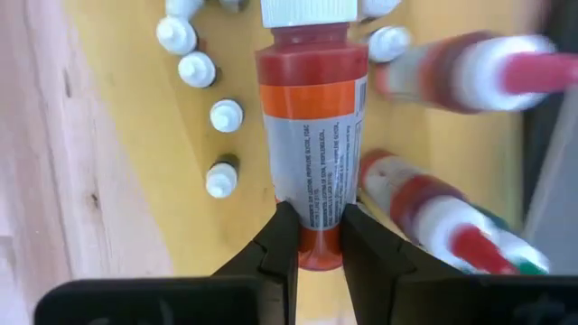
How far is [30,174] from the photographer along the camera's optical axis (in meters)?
0.193

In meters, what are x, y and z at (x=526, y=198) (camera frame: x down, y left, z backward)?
(0.027, -0.189, -0.231)

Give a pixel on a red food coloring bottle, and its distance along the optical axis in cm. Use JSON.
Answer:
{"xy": [312, 135], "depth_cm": 8.8}

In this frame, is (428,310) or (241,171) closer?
(428,310)

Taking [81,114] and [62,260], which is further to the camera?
[62,260]

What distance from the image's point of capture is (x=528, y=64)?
0.098 m

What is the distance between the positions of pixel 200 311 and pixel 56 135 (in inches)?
8.21

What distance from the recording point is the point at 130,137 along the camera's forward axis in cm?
19.2

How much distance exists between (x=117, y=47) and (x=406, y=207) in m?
0.189

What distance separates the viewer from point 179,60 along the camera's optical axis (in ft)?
0.597

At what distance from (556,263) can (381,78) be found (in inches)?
9.43

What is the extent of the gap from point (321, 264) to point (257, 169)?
11.4cm

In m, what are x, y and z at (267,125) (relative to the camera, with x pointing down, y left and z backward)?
(-0.013, 0.007, -0.099)

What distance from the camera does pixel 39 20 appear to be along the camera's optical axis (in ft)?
0.554

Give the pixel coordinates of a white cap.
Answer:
(307, 11)

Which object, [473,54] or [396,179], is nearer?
[473,54]

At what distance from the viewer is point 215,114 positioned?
153 millimetres

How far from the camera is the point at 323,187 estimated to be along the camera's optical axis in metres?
0.094

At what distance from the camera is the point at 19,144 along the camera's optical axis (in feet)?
0.613
